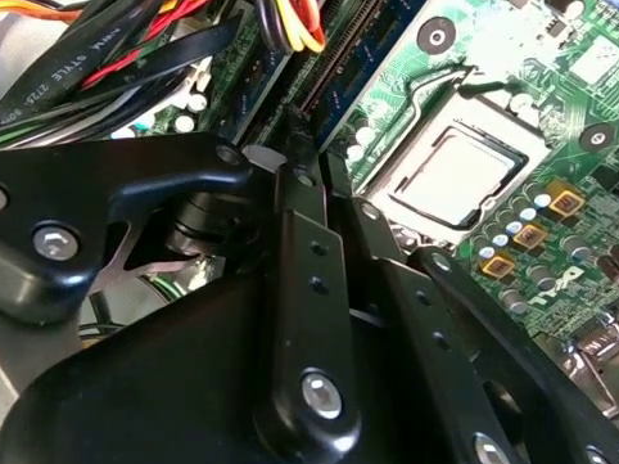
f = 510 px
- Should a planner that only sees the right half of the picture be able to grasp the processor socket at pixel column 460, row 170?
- Yes.
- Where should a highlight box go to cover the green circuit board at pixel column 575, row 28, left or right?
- Right.
